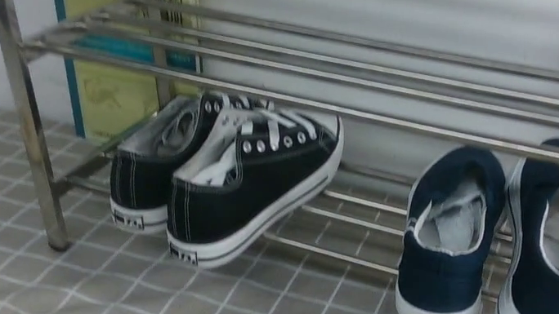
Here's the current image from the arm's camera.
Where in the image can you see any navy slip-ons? <440, 271>
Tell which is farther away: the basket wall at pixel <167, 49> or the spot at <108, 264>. No basket wall in view, so I can't say.
